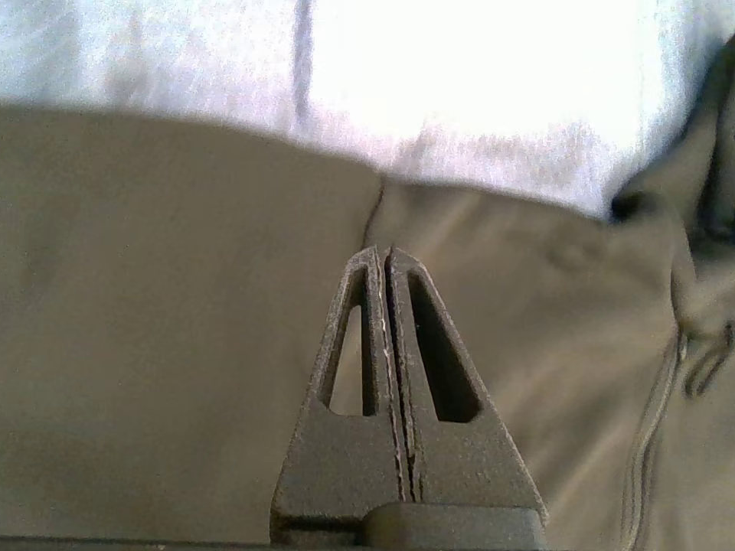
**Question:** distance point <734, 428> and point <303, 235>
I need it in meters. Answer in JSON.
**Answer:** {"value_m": 0.414}

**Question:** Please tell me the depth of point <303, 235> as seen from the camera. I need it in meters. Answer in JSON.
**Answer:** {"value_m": 0.197}

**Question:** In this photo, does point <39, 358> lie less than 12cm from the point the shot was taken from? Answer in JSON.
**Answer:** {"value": false}

